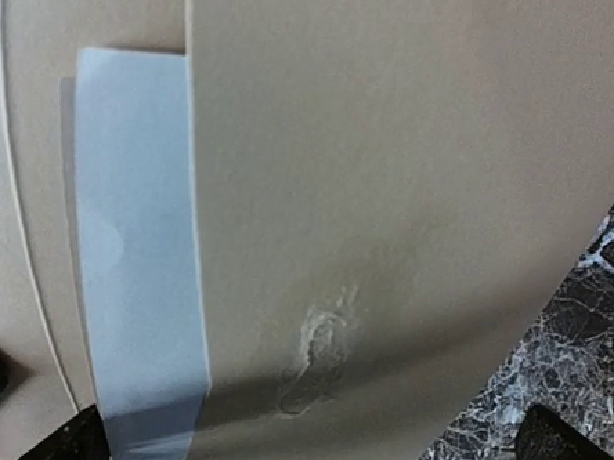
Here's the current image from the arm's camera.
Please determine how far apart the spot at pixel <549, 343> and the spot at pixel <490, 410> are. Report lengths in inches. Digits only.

1.9

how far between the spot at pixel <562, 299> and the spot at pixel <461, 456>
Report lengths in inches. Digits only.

3.9

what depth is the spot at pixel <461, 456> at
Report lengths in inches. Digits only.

8.9

